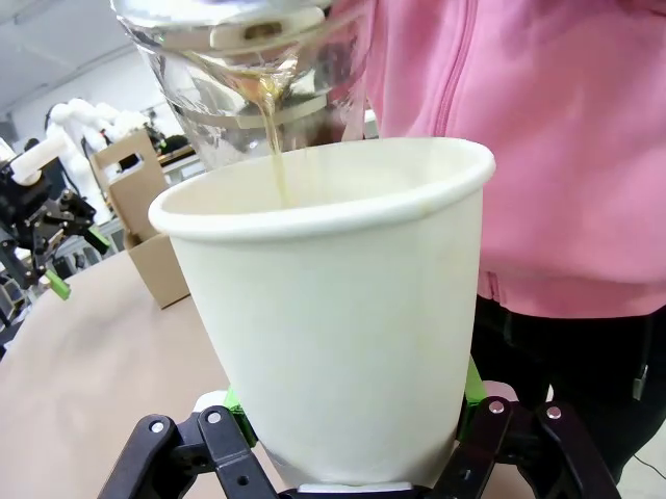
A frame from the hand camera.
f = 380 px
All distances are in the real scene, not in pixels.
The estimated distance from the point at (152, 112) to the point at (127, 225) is 5657 mm.
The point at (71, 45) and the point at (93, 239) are 4807 mm apart.
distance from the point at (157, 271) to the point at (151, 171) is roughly 146 mm
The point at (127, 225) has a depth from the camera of 491 mm.
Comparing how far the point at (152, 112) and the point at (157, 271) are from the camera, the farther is the point at (152, 112).
